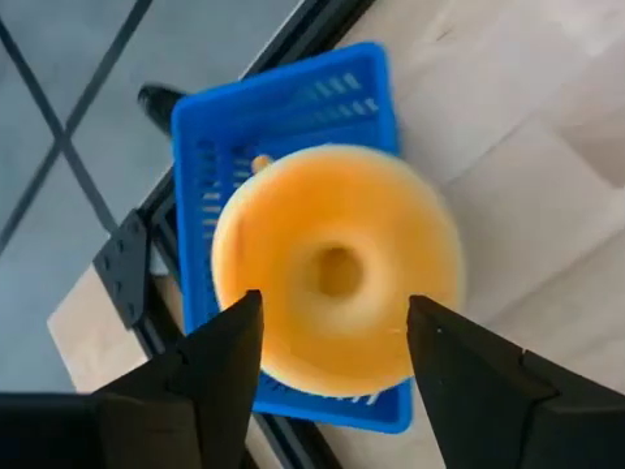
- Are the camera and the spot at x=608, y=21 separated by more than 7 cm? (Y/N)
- Y
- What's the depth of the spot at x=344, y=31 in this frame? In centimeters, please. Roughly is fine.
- Roughly 23 cm from the viewpoint.
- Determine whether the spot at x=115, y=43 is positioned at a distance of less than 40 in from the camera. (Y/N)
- N
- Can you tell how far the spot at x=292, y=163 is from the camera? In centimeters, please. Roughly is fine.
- The camera is 13 cm from the spot at x=292, y=163.
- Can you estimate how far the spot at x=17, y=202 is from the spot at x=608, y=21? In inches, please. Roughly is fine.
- Looks like 89 in.
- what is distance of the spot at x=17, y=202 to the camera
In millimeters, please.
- Around 1882 mm.
